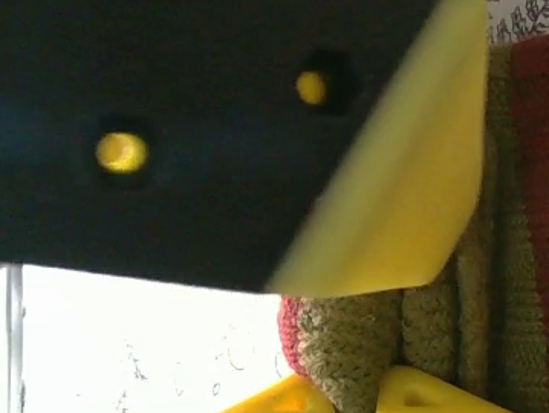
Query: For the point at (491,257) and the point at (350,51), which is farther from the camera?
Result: point at (491,257)
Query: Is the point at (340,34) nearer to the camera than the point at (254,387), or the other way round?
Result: point at (340,34)
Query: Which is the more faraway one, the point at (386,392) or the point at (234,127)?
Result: point at (386,392)
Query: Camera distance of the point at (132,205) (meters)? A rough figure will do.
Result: 0.05
